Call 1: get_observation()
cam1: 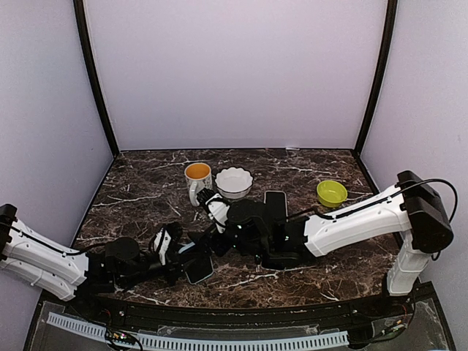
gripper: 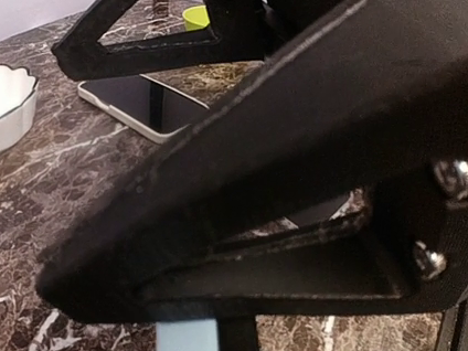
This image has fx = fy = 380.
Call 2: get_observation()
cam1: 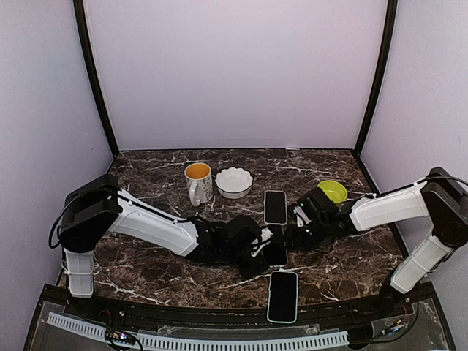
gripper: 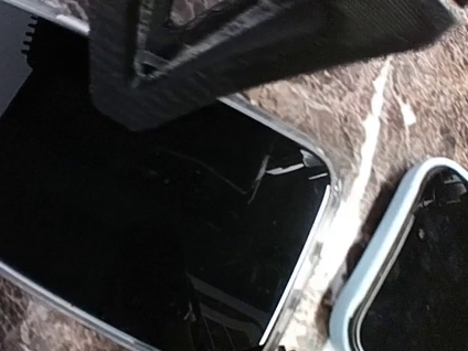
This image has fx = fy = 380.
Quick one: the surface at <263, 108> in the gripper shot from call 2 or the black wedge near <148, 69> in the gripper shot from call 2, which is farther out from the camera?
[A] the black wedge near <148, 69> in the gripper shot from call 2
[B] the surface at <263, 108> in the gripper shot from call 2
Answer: B
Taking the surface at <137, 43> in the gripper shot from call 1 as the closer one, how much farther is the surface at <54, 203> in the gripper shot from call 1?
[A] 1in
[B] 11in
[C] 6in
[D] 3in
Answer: C
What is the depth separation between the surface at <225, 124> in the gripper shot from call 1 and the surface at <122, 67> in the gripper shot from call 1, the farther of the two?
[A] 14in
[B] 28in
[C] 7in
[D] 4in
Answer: D
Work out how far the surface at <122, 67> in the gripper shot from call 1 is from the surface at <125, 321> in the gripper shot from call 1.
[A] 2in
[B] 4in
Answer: B
